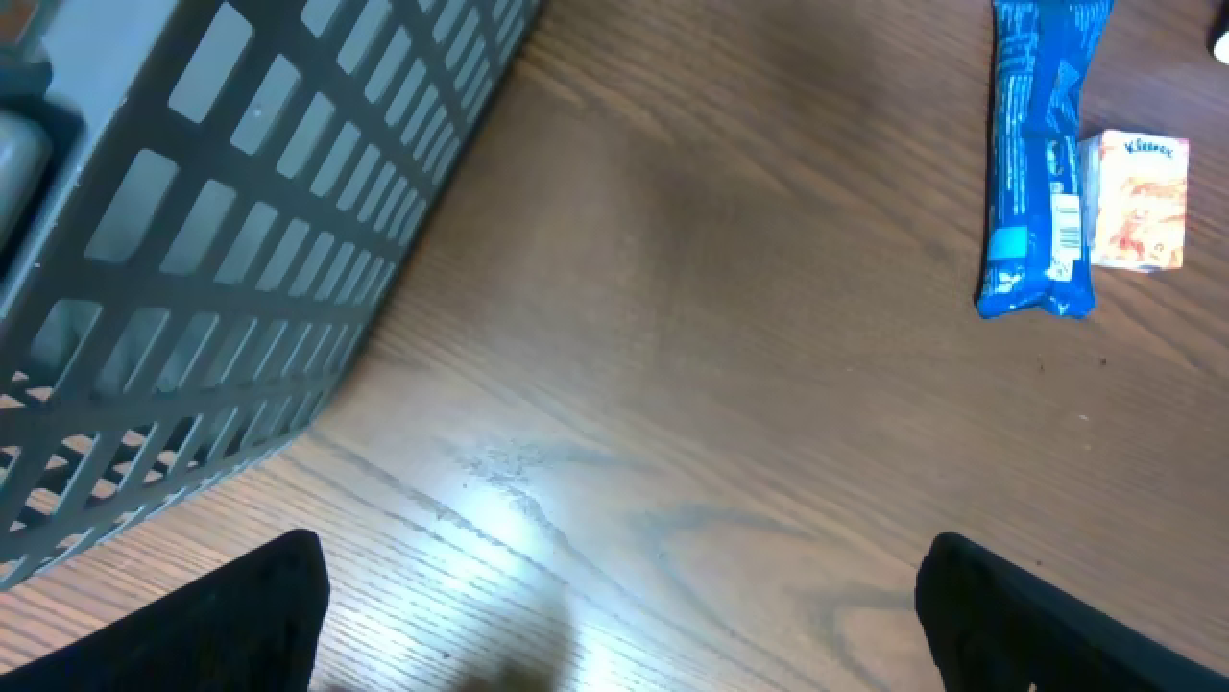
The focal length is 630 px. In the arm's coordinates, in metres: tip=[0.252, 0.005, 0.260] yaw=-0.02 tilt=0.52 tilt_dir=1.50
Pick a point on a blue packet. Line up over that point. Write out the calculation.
Blue packet: at (1039, 268)
Where the gripper would land: (601, 434)
Offset right in the picture ≈ 0.242 m
Offset up in the picture ≈ 0.096 m
Picture right, in the arm's axes = (cos(yaw), sin(yaw)) = (cos(-0.02), sin(-0.02)) = (1.000, -0.020)
Picture up, in the arm's axes = (-sin(yaw), cos(yaw)) = (0.020, 1.000)
Move = offset right * picture right + offset up * picture up = 0.242 * (1.000, -0.020) + 0.096 * (0.020, 1.000) = (0.244, 0.091) m
Target = tip + move = (0.252, 0.005) + (0.244, 0.091) = (0.496, 0.096) m
Distance to move = sqrt(0.244^2 + 0.091^2) = 0.260 m
Lined up before the move (within 0.02 m)? 0.260 >= 0.02, so no
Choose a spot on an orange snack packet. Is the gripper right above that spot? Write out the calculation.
Orange snack packet: at (1137, 164)
Where the gripper would land: (601, 434)
Offset right in the picture ≈ 0.302 m
Offset up in the picture ≈ 0.157 m
Picture right, in the arm's axes = (cos(yaw), sin(yaw)) = (cos(-0.02), sin(-0.02)) = (1.000, -0.020)
Picture up, in the arm's axes = (-sin(yaw), cos(yaw)) = (0.020, 1.000)
Move = offset right * picture right + offset up * picture up = 0.302 * (1.000, -0.020) + 0.157 * (0.020, 1.000) = (0.305, 0.151) m
Target = tip + move = (0.252, 0.005) + (0.305, 0.151) = (0.557, 0.156) m
Distance to move = sqrt(0.305^2 + 0.151^2) = 0.340 m
Lined up (within 0.02 m)? 0.340 >= 0.02, so no
